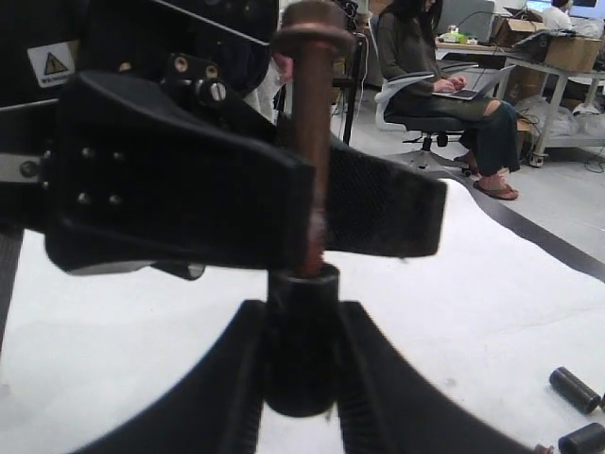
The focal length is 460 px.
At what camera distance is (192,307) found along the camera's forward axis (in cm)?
43.5

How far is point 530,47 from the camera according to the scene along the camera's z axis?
330.4cm

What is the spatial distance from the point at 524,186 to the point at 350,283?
278.9 centimetres

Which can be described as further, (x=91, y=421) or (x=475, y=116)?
(x=475, y=116)

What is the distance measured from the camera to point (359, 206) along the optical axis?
137 millimetres

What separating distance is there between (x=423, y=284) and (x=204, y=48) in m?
0.391

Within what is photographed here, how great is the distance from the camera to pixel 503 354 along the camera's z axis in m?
0.415

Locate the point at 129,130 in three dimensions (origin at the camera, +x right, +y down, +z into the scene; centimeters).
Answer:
(-3.8, -1.7, 10.4)

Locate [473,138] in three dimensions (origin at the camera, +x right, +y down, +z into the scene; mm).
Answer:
(994, -395, 2713)

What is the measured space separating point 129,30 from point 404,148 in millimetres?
3285

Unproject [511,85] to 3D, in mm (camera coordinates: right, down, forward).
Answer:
(1570, -904, 3504)

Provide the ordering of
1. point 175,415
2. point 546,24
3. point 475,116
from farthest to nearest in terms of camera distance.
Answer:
point 546,24 > point 475,116 > point 175,415

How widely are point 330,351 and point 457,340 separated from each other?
35.7 cm

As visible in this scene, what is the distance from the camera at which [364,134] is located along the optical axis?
3612 mm

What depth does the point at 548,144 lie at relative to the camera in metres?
3.341

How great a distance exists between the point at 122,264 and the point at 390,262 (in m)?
0.452

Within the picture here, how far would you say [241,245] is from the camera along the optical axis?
92 mm

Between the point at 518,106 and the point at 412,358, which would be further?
the point at 518,106

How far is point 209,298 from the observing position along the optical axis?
0.451 metres

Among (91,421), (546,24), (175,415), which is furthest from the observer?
(546,24)

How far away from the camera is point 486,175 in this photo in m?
2.723

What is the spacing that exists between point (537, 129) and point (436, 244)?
364.8cm

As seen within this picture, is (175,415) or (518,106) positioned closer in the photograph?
(175,415)
